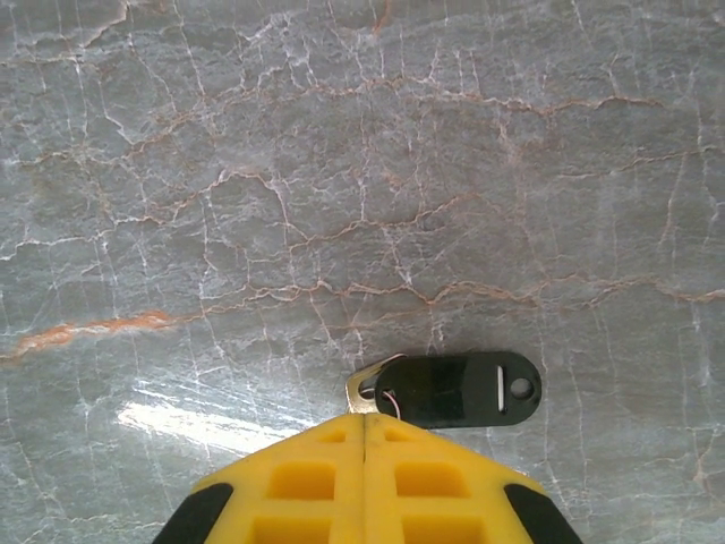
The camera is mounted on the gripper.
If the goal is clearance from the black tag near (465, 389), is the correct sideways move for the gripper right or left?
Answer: left
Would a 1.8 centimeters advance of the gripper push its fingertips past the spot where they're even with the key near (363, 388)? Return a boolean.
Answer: false
